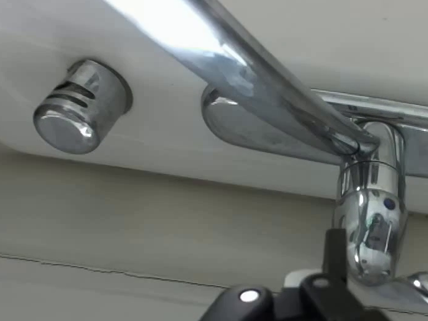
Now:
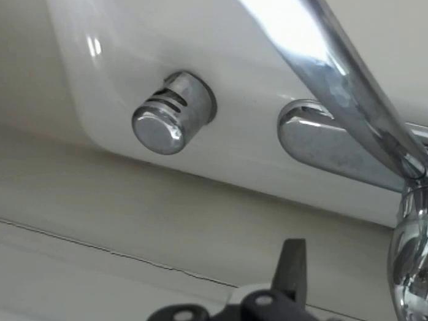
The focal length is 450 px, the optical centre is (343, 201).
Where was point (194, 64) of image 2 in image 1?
[97, 50]
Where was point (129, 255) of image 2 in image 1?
[62, 262]
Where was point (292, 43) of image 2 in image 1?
[177, 38]
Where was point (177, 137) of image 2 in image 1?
[88, 134]
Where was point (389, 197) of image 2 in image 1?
[328, 170]
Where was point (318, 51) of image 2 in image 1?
[208, 43]
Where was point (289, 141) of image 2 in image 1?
[216, 123]
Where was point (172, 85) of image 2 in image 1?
[75, 77]
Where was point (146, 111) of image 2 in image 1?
[49, 109]
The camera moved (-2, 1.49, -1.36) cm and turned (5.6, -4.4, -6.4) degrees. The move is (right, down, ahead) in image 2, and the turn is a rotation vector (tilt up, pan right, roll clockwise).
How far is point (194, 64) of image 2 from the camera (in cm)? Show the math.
Same point in image 1: (97, 50)
Lens distortion: small
Without the rotation = (97, 50) rotated by (-5.6, 4.4, 6.4) degrees = (161, 79)
Parallax in x = 161 - 194 = -33 px
Pixels from centre = 161 - 343 = -182 px
Depth = (focal length * move right - pixels from centre * move ahead) / parallax = (450 * (-2) - (-182) * (-1.36)) / (-33) = (-900 - 247.52) / (-33) = -1147.52 / (-33) = 34.8 cm
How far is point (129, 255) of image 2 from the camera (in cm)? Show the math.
Same point in image 1: (62, 262)
Lens distortion: small
Without the rotation = (62, 262) rotated by (-5.6, 4.4, 6.4) degrees = (97, 275)
Parallax in x = 97 - 129 = -32 px
Pixels from centre = 97 - 343 = -246 px
Depth = (focal length * move right - pixels from centre * move ahead) / parallax = (450 * (-2) - (-246) * (-1.36)) / (-32) = (-900 - 334.56) / (-32) = -1234.56 / (-32) = 38.6 cm
